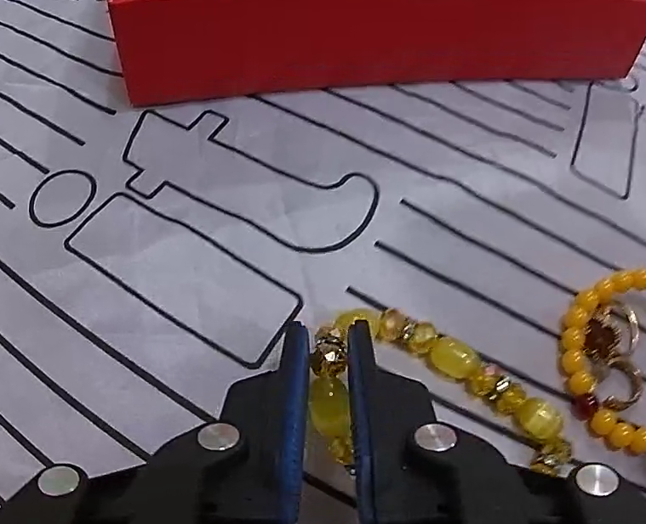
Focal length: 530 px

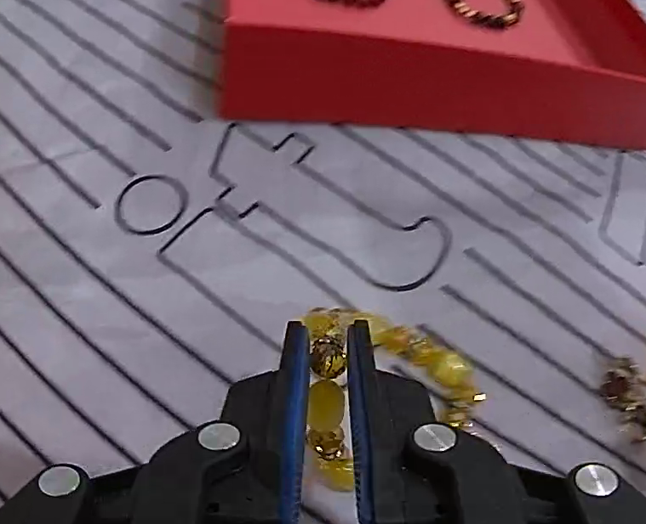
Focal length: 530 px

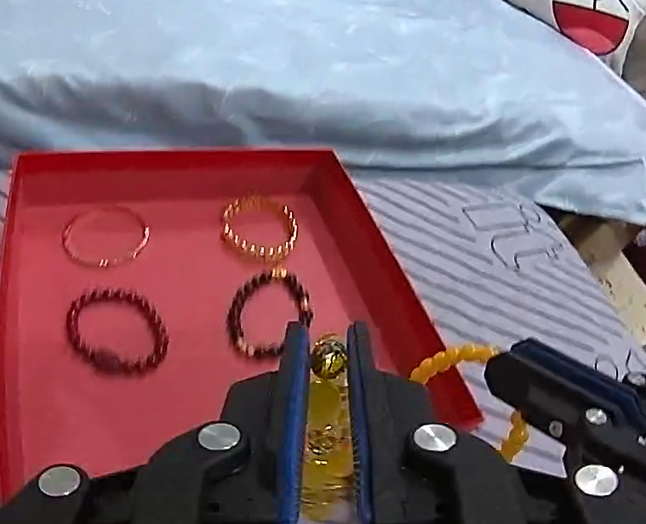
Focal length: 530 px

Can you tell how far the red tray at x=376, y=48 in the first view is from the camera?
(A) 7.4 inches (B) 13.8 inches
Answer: (A)
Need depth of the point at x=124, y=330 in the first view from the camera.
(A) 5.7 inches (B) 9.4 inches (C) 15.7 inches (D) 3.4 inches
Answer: (A)
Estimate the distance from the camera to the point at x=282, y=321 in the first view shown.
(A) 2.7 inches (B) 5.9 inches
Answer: (B)
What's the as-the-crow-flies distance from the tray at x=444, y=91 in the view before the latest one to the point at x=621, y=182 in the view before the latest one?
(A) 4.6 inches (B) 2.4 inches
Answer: (A)
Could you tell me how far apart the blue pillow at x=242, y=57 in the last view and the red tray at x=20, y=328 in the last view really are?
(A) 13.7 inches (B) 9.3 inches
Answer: (A)
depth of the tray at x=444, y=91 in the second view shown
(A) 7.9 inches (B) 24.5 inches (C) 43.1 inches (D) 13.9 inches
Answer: (A)
